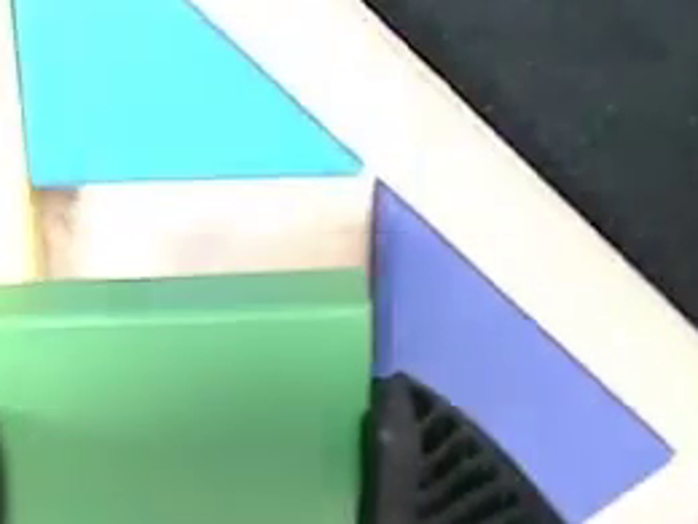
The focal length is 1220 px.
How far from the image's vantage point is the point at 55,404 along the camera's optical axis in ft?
0.38

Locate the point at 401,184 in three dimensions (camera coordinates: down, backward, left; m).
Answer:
(-0.009, -0.137, -0.006)

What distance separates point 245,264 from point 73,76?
3.0cm

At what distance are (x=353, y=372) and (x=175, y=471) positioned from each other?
0.02m

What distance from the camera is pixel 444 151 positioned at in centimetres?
13.7

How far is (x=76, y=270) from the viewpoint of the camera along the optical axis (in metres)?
0.14

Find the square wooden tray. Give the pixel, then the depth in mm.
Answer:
[366,90], 132 mm

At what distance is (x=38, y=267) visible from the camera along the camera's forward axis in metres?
0.14

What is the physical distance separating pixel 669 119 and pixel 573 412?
0.04m

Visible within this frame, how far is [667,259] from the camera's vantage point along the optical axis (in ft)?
0.49

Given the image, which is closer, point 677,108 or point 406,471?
point 406,471

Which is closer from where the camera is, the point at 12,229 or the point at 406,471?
the point at 406,471

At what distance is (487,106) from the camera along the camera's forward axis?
0.14 meters

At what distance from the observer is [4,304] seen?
113 millimetres

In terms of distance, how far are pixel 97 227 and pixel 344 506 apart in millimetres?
41

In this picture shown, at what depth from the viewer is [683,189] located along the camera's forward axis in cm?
14.5

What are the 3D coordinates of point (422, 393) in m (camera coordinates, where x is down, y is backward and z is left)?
(0.013, -0.122, -0.007)
